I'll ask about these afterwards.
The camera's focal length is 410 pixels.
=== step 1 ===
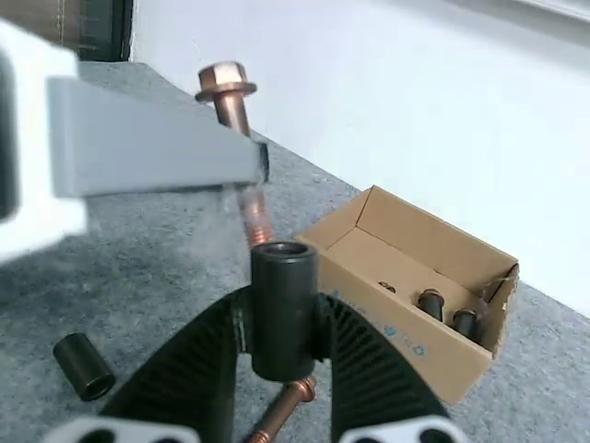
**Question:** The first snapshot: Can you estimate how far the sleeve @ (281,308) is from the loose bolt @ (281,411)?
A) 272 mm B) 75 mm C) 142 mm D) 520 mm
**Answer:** C

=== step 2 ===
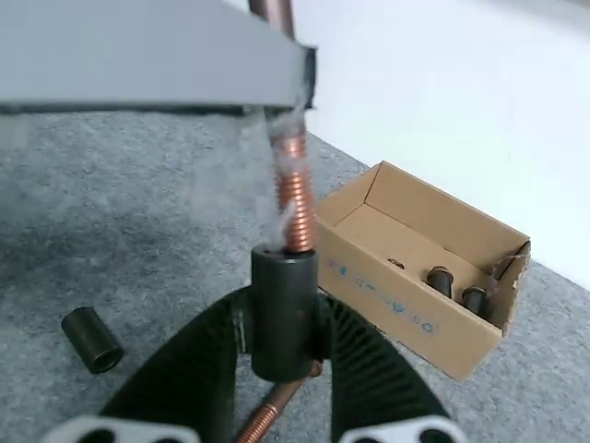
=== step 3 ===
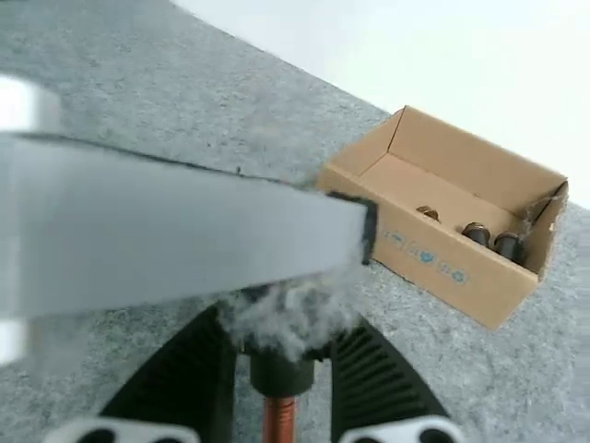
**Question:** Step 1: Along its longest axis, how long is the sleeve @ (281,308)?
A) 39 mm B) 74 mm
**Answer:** A

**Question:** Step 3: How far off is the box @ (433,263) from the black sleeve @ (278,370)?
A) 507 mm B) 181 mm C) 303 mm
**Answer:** B

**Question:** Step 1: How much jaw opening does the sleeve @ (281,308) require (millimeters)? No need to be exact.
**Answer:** 17 mm

